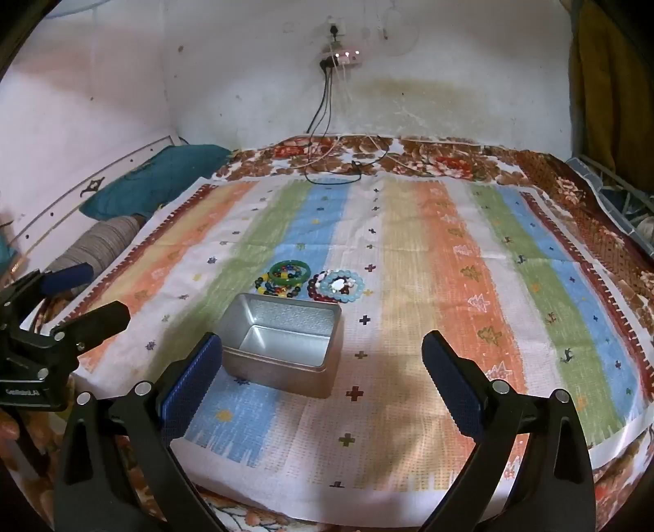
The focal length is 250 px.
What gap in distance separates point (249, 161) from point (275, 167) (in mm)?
164

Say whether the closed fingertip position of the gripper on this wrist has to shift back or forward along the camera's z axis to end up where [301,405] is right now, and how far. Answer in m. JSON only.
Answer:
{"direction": "forward", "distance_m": 0.122}

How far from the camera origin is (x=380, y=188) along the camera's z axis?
69.1cm

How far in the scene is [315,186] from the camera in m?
0.747

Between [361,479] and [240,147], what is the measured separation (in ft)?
4.281

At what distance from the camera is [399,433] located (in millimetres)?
208

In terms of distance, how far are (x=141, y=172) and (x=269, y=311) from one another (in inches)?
37.21

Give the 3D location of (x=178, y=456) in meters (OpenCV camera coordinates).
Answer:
(-0.163, 0.208, 0.182)

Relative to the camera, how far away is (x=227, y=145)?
3.608 ft

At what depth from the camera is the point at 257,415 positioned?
240 millimetres

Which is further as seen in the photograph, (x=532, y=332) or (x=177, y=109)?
(x=177, y=109)

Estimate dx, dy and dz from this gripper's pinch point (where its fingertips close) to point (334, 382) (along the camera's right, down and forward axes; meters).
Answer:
(0.009, 0.098, 0.145)

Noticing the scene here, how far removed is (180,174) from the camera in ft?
2.714

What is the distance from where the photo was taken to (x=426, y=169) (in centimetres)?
78.9

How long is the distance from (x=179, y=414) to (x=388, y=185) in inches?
28.89

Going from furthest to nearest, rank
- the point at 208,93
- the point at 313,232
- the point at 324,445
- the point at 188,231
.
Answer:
the point at 208,93 → the point at 188,231 → the point at 313,232 → the point at 324,445

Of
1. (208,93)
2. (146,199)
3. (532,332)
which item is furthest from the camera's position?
(208,93)

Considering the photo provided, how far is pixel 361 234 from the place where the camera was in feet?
1.680

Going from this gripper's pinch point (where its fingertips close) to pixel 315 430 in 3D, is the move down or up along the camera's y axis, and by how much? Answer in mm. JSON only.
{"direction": "down", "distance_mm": 133}

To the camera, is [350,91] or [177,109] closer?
[350,91]

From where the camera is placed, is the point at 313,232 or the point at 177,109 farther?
the point at 177,109

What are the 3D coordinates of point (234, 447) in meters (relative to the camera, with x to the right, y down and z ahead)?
(-0.096, 0.189, 0.202)

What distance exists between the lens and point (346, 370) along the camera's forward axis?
11.24 inches

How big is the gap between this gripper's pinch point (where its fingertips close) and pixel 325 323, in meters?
0.186

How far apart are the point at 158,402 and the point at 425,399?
10.46 inches

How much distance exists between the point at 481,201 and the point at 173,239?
872 millimetres

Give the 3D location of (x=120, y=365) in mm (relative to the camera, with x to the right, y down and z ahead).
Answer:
(-335, 159, 283)
